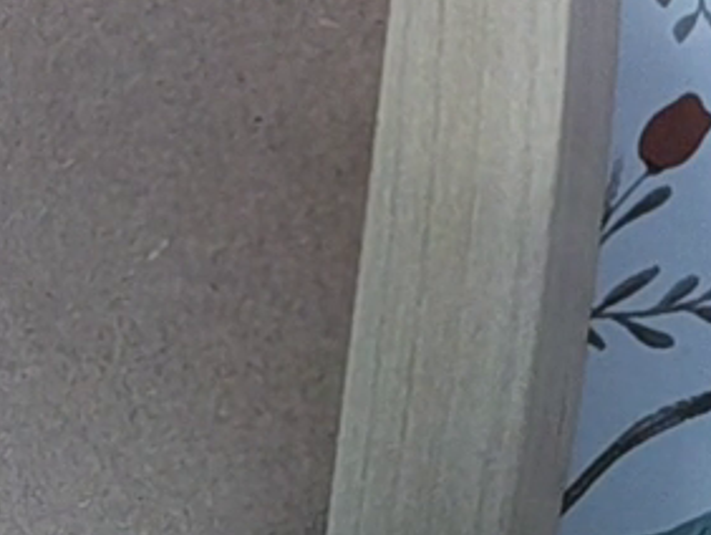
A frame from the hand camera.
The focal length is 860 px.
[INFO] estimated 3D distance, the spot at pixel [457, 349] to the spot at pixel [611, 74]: 4cm
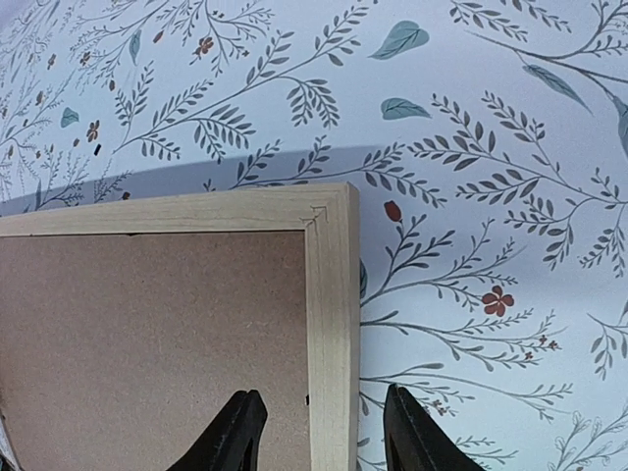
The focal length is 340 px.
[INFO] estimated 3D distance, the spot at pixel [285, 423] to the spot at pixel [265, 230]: 10cm
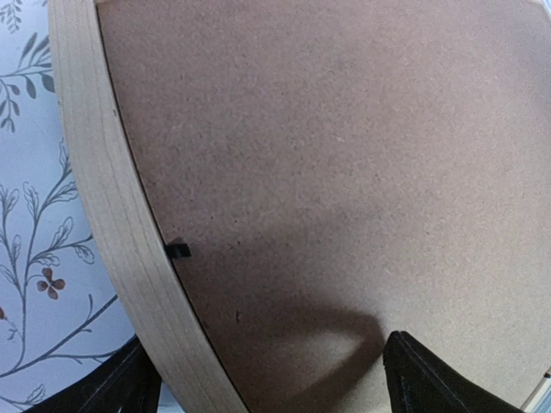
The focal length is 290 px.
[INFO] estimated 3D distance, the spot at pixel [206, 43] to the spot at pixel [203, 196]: 6cm
